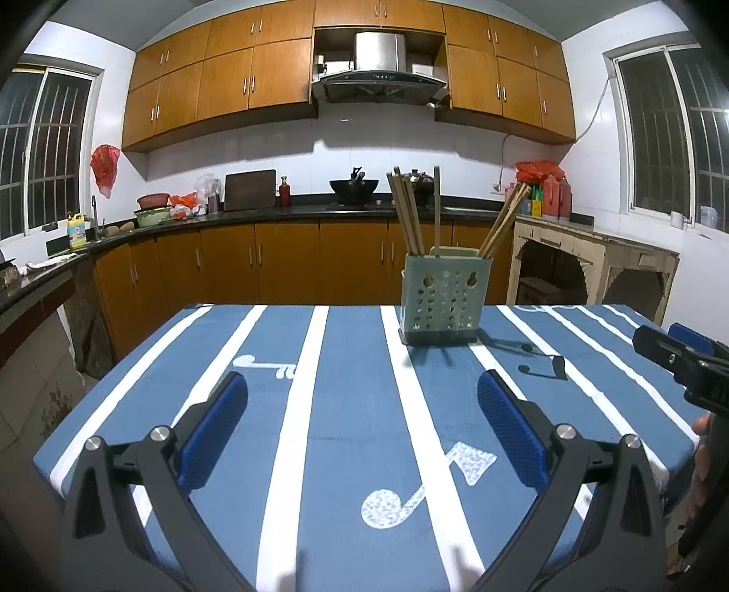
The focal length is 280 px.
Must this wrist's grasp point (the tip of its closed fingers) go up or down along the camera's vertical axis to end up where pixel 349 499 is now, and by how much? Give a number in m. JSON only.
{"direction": "down", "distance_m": 0.131}

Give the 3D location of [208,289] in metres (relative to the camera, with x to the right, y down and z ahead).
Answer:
(-0.996, -0.045, 1.599)

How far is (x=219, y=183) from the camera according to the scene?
1.874m

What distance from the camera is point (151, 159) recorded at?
1.745 m

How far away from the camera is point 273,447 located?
234mm

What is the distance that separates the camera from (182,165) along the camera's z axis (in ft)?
5.918

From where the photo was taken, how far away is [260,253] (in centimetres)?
153.3

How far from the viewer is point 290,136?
5.913 feet

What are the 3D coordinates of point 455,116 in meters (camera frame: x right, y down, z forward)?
(0.657, -1.292, 1.627)

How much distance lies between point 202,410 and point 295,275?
1558 mm

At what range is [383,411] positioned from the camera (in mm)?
291

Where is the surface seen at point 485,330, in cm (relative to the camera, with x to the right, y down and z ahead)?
(22.1, 6.2, 47.4)

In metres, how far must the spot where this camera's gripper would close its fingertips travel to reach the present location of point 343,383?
0.223

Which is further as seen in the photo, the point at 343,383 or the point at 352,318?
the point at 352,318

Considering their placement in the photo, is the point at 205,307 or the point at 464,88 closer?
the point at 205,307

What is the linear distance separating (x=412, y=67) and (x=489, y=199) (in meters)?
1.252

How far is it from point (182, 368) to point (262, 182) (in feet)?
6.142

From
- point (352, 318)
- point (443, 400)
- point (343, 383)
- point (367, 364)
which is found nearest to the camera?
point (443, 400)

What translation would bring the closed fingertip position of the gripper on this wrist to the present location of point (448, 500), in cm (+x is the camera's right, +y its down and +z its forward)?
(7.1, 13.5, 5.0)

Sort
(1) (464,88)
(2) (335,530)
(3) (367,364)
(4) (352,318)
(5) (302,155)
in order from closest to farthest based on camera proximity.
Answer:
(2) (335,530) < (3) (367,364) < (4) (352,318) < (1) (464,88) < (5) (302,155)

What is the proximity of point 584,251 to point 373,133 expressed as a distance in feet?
5.327

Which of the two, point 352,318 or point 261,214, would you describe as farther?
point 261,214

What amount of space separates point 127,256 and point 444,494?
70.80 inches

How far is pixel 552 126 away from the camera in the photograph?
1.446 meters

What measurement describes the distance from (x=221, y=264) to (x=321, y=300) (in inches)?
26.18

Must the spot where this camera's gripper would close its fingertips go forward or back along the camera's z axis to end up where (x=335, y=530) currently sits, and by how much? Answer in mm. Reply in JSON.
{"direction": "forward", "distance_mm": 26}

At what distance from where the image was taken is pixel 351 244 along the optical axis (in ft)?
5.051
